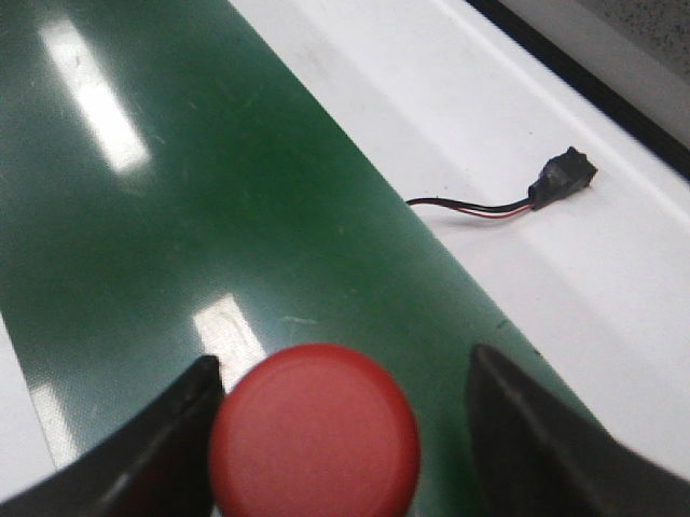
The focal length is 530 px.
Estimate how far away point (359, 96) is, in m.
0.338
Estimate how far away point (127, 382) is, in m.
0.178
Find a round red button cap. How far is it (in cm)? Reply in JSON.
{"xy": [315, 431], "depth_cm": 9.5}
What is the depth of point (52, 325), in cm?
18.9
